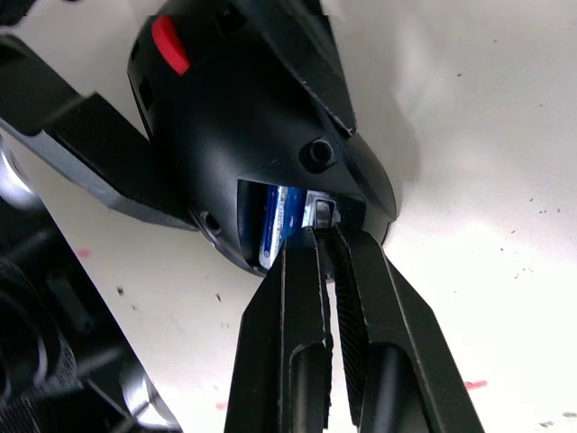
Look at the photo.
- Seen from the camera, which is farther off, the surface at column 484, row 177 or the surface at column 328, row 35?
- The surface at column 484, row 177
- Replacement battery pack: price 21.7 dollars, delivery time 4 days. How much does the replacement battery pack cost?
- 21.7 dollars
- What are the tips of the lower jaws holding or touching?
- Apparently a small silvery piece in the opening
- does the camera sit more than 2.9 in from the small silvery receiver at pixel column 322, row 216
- Yes
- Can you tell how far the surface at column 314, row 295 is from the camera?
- ~2.6 in
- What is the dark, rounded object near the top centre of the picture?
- It looks like the underside of a black computer mouse with an open compartment.
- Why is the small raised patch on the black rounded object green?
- It isn't green; that small patch is red.
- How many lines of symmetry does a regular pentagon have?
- A regular pentagon has five lines of symmetry.
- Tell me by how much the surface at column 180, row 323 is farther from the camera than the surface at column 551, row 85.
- ~2.4 in
